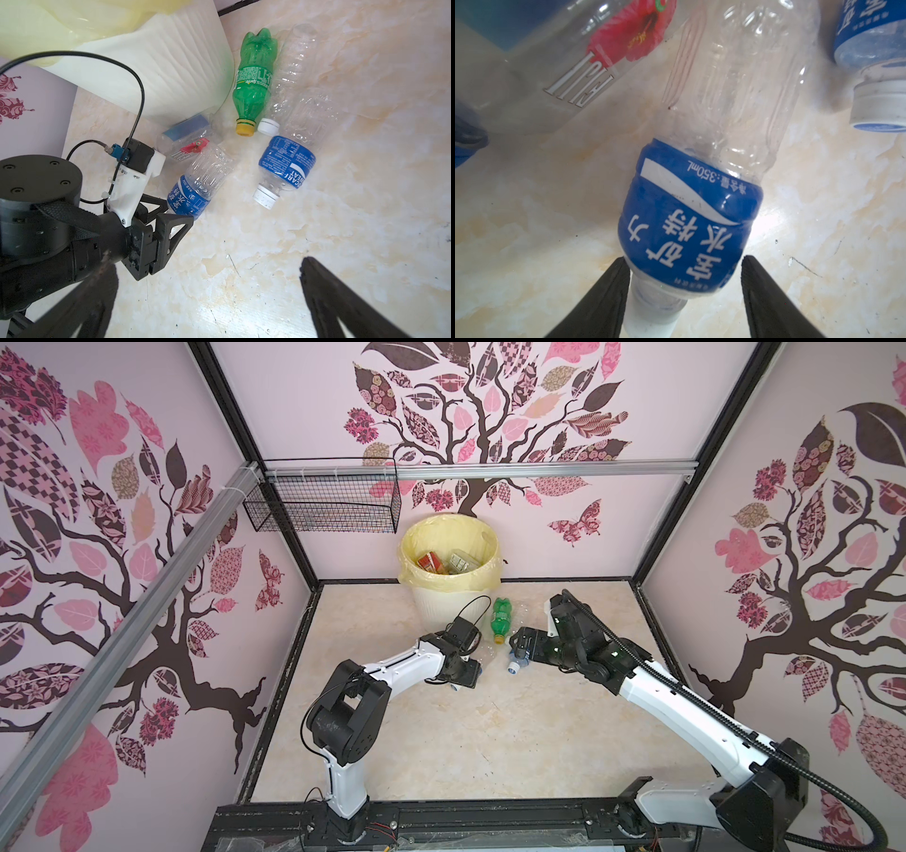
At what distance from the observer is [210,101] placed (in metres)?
0.34

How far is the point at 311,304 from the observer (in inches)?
3.69

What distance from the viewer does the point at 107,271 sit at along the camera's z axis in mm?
85

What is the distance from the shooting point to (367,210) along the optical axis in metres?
0.26

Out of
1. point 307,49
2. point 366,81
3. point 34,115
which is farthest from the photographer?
point 34,115

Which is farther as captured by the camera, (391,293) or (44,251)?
(391,293)

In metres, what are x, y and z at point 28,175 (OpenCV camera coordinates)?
(-0.151, 0.005, 0.131)

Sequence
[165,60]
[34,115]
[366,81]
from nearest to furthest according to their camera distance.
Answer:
[165,60] < [366,81] < [34,115]

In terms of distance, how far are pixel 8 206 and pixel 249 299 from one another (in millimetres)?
297

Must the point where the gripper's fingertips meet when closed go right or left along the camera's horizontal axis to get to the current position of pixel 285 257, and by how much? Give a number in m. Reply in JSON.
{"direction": "right", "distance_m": 0.094}

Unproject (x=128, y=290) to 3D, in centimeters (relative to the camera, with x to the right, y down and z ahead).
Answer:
(-19.6, 22.7, 37.3)

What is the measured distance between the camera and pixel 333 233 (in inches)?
10.70

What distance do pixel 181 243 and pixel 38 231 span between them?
243mm

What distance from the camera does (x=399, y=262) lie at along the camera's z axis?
0.24 meters

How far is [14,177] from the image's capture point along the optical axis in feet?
0.41

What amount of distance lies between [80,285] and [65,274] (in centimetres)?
14.2

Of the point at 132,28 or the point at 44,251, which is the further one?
the point at 132,28

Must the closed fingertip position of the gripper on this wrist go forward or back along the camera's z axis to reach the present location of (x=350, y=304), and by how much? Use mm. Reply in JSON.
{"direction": "back", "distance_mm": 26}

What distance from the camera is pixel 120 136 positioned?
0.47 meters

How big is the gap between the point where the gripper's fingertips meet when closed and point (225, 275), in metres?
0.24

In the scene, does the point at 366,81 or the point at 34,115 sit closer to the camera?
the point at 366,81

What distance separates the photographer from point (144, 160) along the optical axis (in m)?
0.21

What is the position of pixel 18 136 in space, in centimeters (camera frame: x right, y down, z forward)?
(-62.0, -9.1, 50.7)

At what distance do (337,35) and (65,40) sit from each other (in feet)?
1.23

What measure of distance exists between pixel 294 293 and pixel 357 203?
0.14m

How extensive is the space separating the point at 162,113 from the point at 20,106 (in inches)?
22.11

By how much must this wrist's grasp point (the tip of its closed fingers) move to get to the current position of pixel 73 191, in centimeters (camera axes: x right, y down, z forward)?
(-11.1, -3.0, 4.6)
